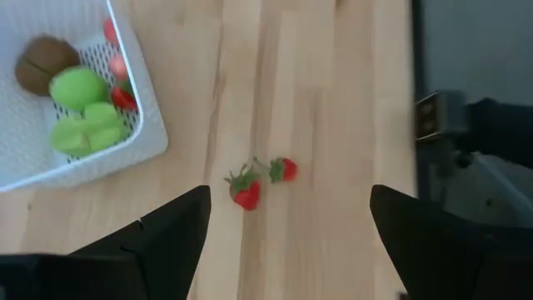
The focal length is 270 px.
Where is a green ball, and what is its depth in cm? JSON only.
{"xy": [78, 87], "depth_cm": 27.5}
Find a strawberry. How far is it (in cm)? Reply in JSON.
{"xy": [245, 186], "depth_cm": 28.0}
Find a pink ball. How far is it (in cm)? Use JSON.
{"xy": [117, 65], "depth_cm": 29.8}
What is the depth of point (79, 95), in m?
0.276
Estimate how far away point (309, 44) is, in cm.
33.6
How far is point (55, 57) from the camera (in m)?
0.283
